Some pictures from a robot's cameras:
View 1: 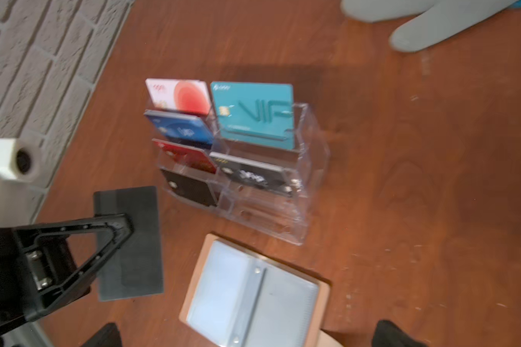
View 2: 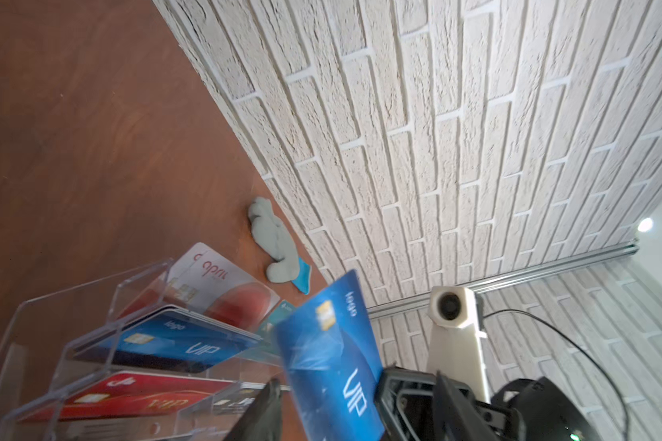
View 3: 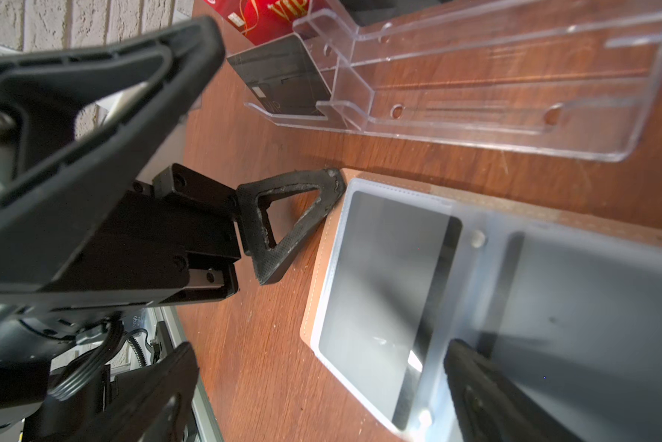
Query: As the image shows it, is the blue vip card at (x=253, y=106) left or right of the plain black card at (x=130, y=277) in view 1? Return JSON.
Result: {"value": "right"}
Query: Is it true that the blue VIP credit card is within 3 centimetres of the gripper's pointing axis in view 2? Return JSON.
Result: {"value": true}
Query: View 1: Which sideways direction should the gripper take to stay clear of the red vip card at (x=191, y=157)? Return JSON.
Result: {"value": "right"}
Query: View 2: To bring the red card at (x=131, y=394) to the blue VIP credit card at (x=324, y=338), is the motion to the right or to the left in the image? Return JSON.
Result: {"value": "right"}
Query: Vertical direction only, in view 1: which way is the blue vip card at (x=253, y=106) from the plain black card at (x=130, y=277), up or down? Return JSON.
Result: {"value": "up"}
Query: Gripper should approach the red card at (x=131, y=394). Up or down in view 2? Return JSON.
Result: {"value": "down"}
